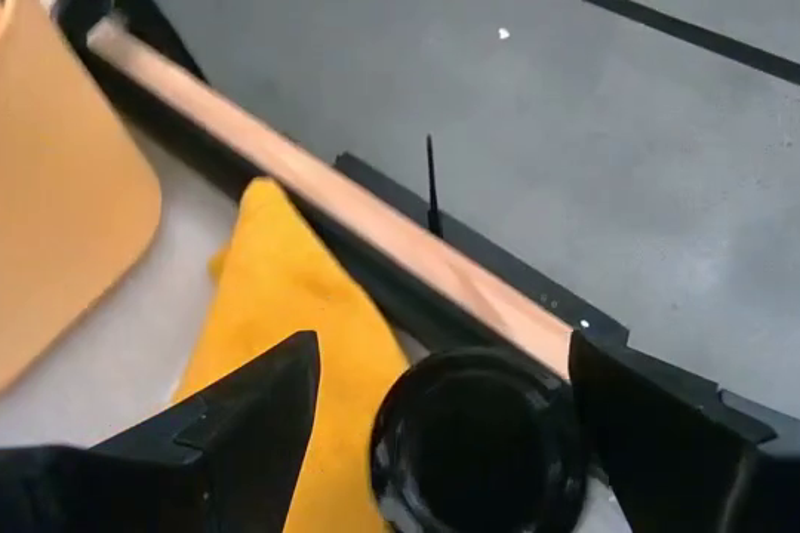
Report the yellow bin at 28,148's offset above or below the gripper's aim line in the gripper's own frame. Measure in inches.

In the tool frame, the vertical correction needed to align with the yellow bin at 28,148 is 1.4 in up.

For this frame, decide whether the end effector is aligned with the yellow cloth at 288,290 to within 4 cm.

nope

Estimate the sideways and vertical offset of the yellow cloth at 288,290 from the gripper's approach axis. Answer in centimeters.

Move the gripper 5.6 cm left and 2.2 cm down.

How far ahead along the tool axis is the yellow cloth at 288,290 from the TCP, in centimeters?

Approximately 8.5 cm.

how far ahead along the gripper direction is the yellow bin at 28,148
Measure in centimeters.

Around 7.4 cm forward.

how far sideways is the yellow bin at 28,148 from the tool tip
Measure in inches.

Just about 5.5 in left.

